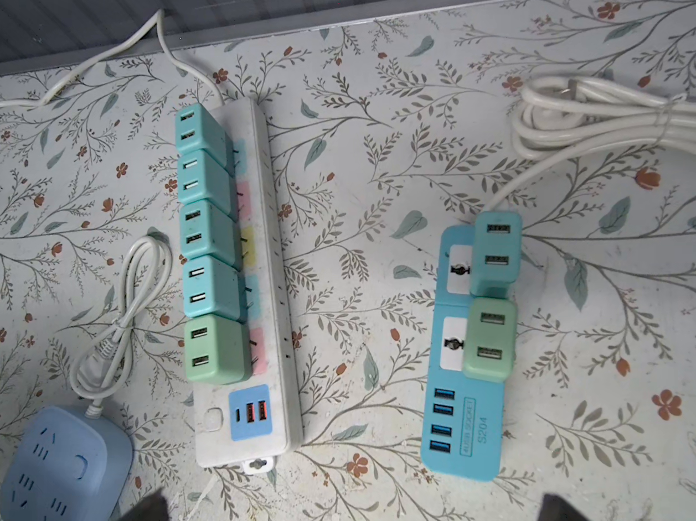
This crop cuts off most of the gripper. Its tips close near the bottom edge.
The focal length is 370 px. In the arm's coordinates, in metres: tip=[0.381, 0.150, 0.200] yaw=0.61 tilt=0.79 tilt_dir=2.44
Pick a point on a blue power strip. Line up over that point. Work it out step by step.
Blue power strip: pixel (461, 391)
Going straight down, the gripper lands at: (417, 454)
Gap right in the image ≈ 0.033 m
Gap up in the image ≈ 0.039 m
Image right, in the arm's axes = (cos(yaw), sin(yaw)) = (cos(0.61), sin(0.61)) = (0.820, 0.573)
Image up, in the arm's axes = (-sin(yaw), cos(yaw)) = (-0.573, 0.820)
Move = gap right × image right + gap up × image up = 0.033 × (0.820, 0.573) + 0.039 × (-0.573, 0.820) = (0.005, 0.051) m
Goal = tip + move = (0.381, 0.150) + (0.005, 0.051) = (0.386, 0.201) m
Length of the move = √(0.005² + 0.051²) = 0.051 m
Lined up before moving (within 0.02 m)? 0.051 ≥ 0.02, so no
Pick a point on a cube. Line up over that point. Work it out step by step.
Cube: pixel (66, 479)
Going straight down, the gripper lands at: (417, 454)
Gap right in the image ≈ -0.289 m
Gap up in the image ≈ -0.020 m
Image right, in the arm's axes = (cos(yaw), sin(yaw)) = (cos(0.61), sin(0.61)) = (0.820, 0.573)
Image up, in the arm's axes = (-sin(yaw), cos(yaw)) = (-0.573, 0.820)
Move = gap right × image right + gap up × image up = -0.289 × (0.820, 0.573) + (-0.020) × (-0.573, 0.820) = (-0.226, -0.182) m
Goal = tip + move = (0.381, 0.150) + (-0.226, -0.182) = (0.155, -0.032) m
Length of the move = √((-0.226)² + (-0.182)²) = 0.290 m
Lined up before moving (within 0.02 m)? 0.290 ≥ 0.02, so no
